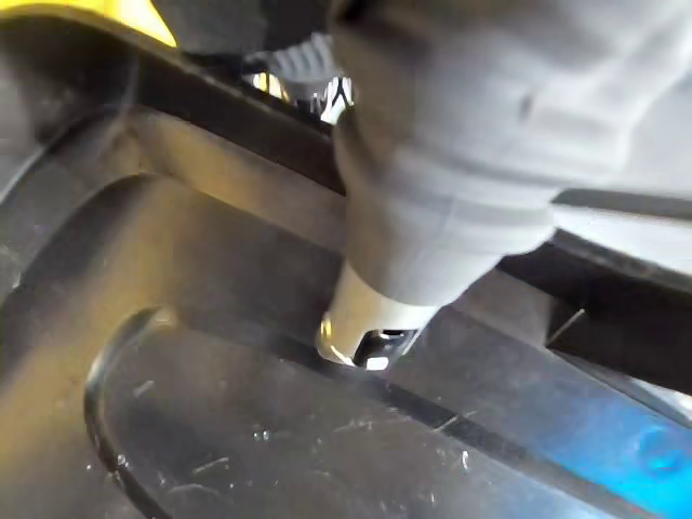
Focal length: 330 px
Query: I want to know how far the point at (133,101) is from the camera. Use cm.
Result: about 11.4 centimeters
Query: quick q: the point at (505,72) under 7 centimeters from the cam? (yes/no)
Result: yes
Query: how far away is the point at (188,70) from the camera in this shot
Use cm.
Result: about 9.7 centimeters
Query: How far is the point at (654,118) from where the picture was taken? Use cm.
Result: about 8.0 centimeters
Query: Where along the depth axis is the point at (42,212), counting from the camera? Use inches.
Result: about 4.9 inches
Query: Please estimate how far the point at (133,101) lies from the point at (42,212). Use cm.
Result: about 5.7 centimeters
